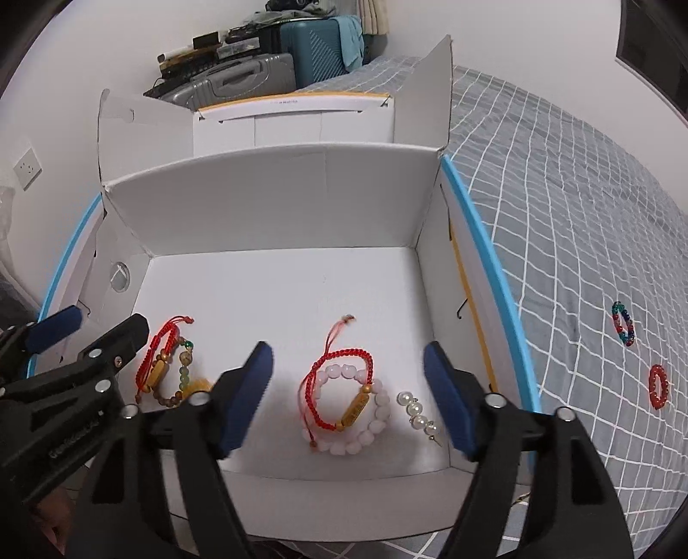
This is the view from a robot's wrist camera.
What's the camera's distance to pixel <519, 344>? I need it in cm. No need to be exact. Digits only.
10
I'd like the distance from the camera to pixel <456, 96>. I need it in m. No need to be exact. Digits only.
0.64
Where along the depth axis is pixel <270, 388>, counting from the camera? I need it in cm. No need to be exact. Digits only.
20
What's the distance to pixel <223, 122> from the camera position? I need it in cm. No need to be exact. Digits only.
35
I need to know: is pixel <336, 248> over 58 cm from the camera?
Nope.
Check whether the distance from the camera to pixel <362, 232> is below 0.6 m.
Yep.
